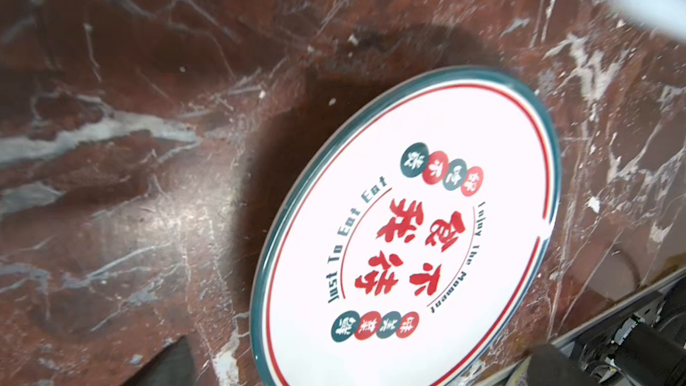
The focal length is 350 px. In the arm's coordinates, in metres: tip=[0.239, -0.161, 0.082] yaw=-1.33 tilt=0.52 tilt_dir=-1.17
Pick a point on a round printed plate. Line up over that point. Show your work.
Round printed plate: at (403, 251)
Where the gripper would land: (286, 250)
Error right in the image ≈ 0.071 m
Error up in the image ≈ -0.034 m
Image right, in the arm's axes = (cos(yaw), sin(yaw)) = (cos(-1.33), sin(-1.33)) = (0.238, -0.971)
Image up, in the arm's axes = (-sin(yaw), cos(yaw)) = (0.971, 0.238)
Move = error right * image right + error up * image up = 0.071 * (0.238, -0.971) + (-0.034) * (0.971, 0.238) = (-0.016, -0.077) m
New position = tip + move = (0.239, -0.161) + (-0.016, -0.077) = (0.223, -0.238) m
Length of the move = sqrt((-0.016)^2 + (-0.077)^2) = 0.079 m
Lined up before the move (within 0.02 m)? 0.079 >= 0.02, so no
